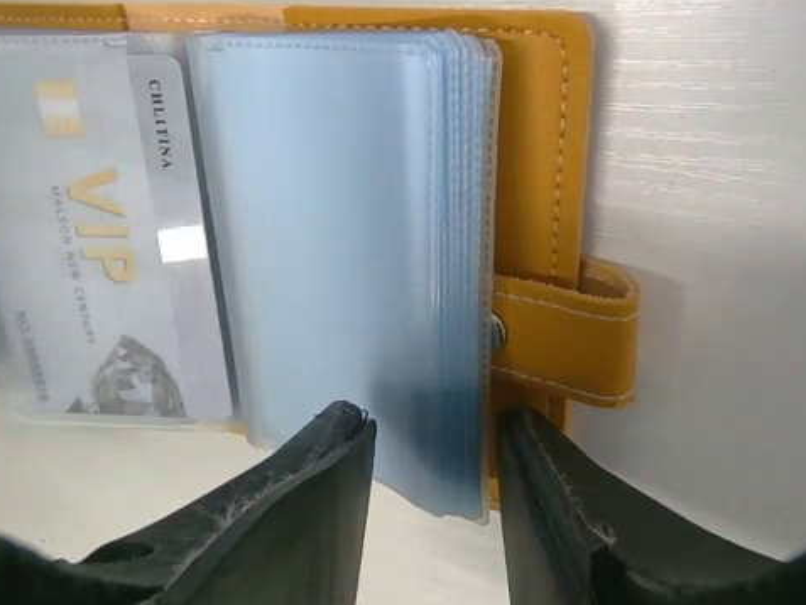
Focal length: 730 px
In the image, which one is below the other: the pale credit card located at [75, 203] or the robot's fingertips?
The robot's fingertips.
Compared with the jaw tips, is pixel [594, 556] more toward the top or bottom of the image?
Bottom.
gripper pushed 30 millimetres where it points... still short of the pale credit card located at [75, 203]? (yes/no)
Yes.
